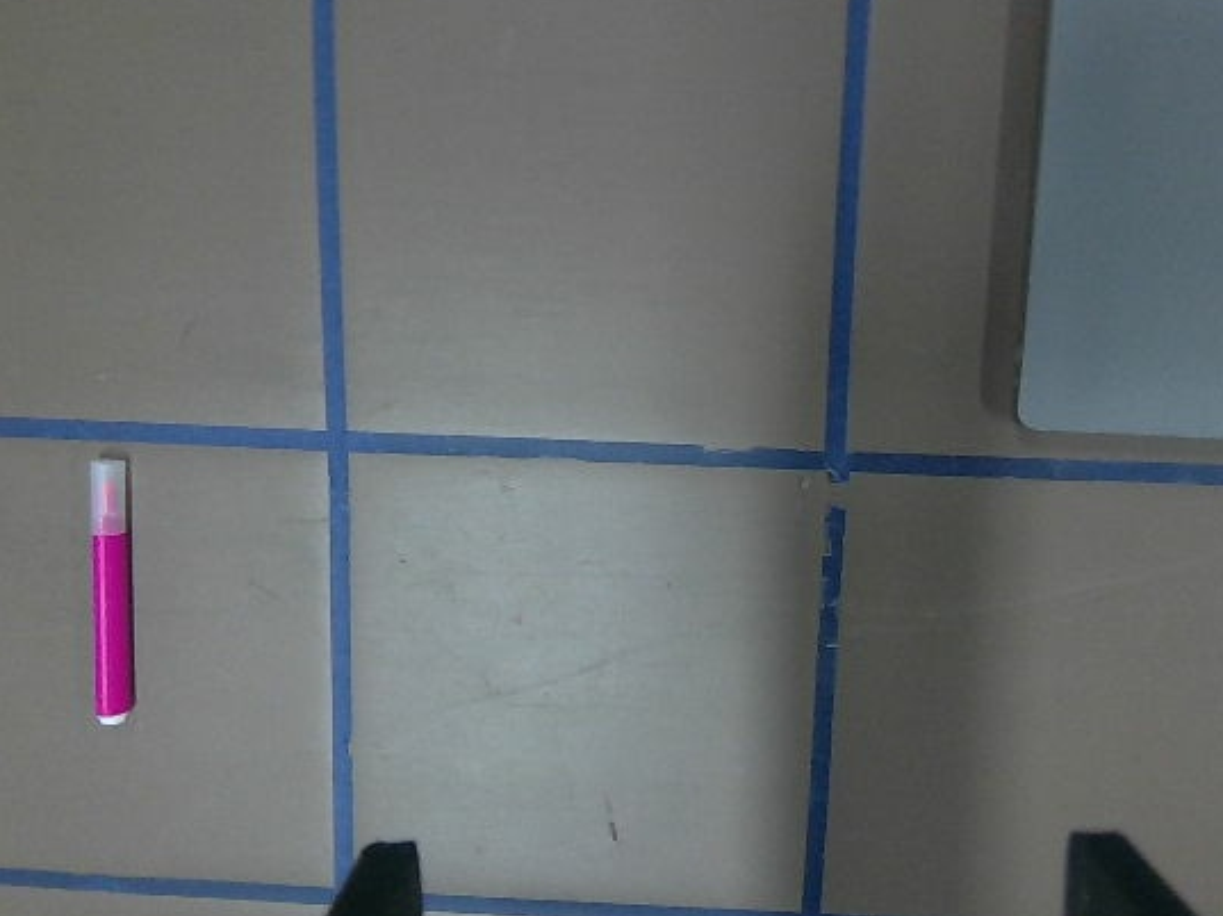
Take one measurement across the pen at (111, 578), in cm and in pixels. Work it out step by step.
Actual size ≈ 13.2 cm
Opposite edges: (110, 461), (114, 723)
Apparent size = sqrt((114 - 110)^2 + (723 - 461)^2) = 262 px
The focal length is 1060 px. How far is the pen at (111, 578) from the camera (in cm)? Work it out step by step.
Depth = focal length * actual size / apparent size = 1060 * 13.2 / 262 = 53.4 cm
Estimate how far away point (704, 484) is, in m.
0.507
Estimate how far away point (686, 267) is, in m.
0.490
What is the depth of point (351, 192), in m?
0.489
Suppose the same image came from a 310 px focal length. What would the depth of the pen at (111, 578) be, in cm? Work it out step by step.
Depth = focal length * actual size / apparent size = 310 * 13.2 / 262 = 15.6 cm
